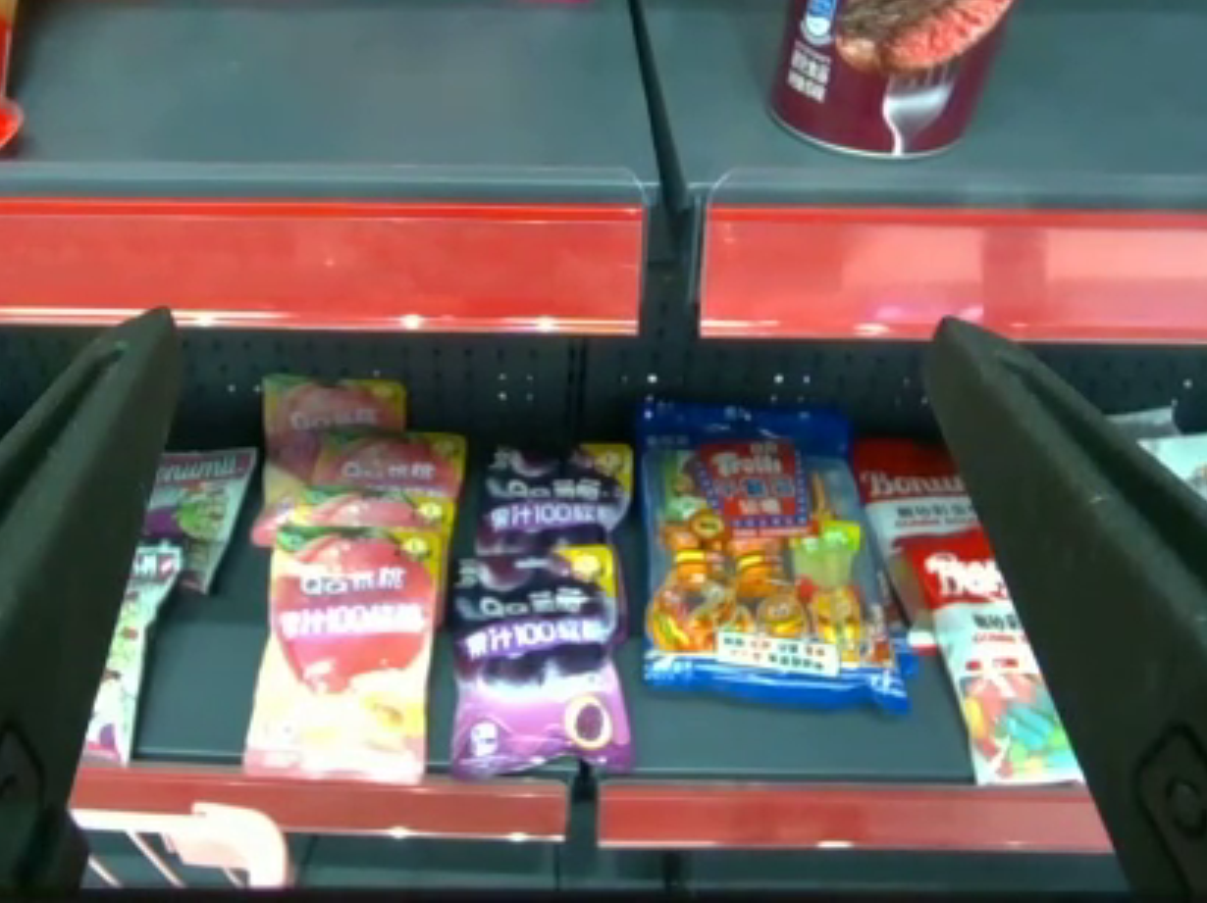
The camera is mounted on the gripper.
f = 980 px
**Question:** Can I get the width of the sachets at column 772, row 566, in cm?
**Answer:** It measures about 15.1 cm.

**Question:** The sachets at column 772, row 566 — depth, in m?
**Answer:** The depth is 0.643 m.

